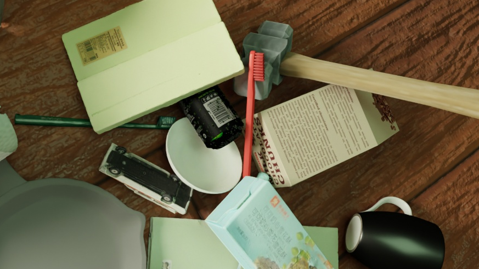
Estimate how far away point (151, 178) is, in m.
0.568
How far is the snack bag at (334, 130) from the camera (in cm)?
66.2
